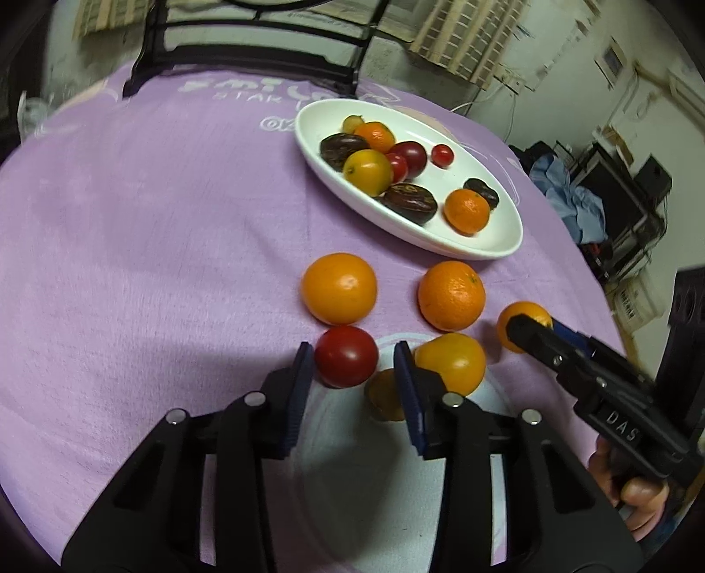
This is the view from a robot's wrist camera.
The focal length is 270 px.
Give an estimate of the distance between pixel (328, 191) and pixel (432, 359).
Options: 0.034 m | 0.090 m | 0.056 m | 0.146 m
0.146 m
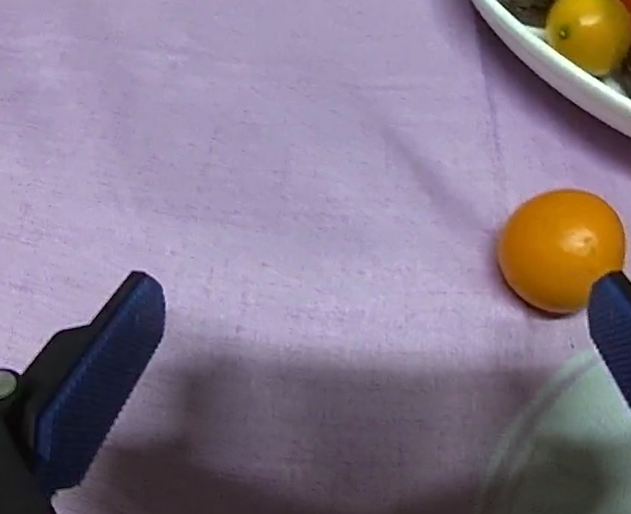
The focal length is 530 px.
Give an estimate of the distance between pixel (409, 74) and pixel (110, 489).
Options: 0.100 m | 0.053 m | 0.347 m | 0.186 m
0.186 m
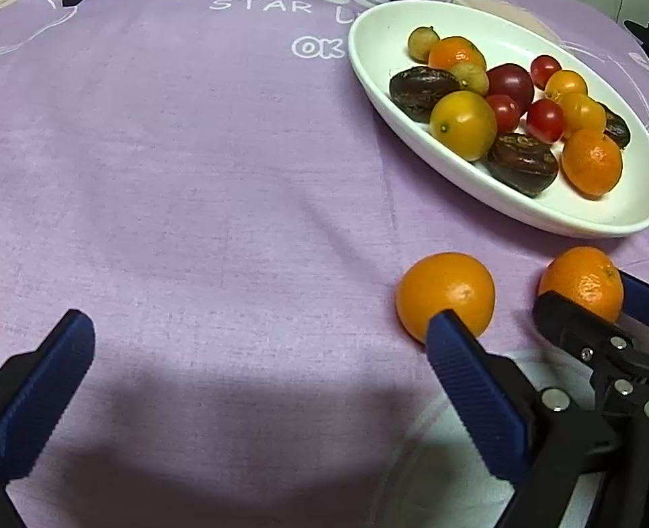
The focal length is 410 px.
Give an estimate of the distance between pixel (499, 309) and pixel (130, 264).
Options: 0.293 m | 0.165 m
0.165 m
